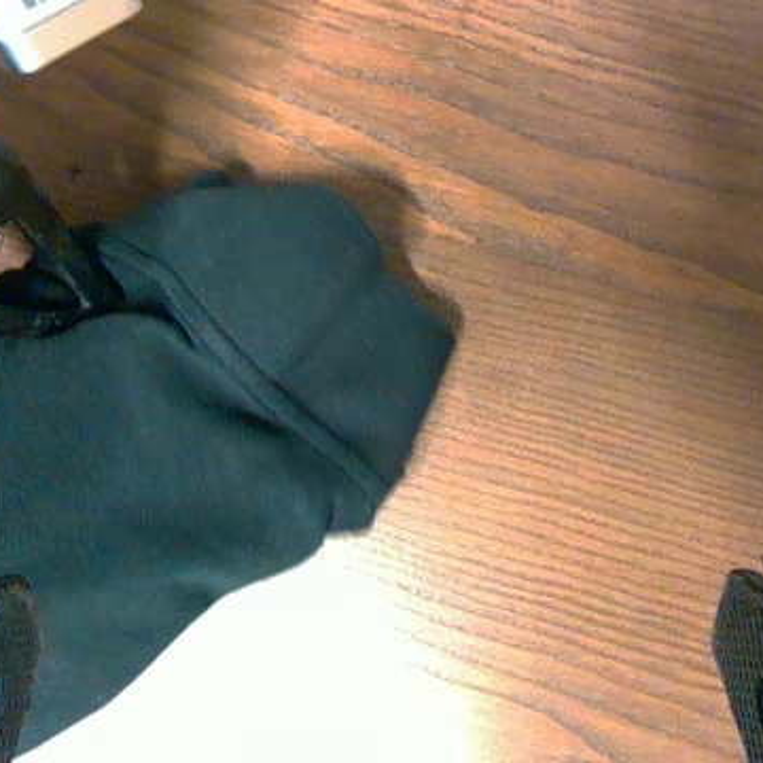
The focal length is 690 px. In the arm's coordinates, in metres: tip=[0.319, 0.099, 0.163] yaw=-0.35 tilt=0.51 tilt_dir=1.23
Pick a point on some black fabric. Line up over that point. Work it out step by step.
Black fabric: pixel (130, 458)
Where the gripper would land: (376, 504)
Offset right in the picture ≈ -0.085 m
Offset up in the picture ≈ 0.018 m
Picture right, in the arm's axes = (cos(yaw), sin(yaw)) = (cos(-0.35), sin(-0.35)) = (0.939, -0.343)
Picture up, in the arm's axes = (-sin(yaw), cos(yaw)) = (0.343, 0.939)
Move = offset right × picture right + offset up × picture up = -0.085 × (0.939, -0.343) + 0.018 × (0.343, 0.939) = (-0.074, 0.046) m
New position = tip + move = (0.319, 0.099) + (-0.074, 0.046) = (0.245, 0.145) m
Length of the move = √((-0.074)² + 0.046²) = 0.087 m
Lined up before the move (within 0.02 m)? 0.087 ≥ 0.02, so no
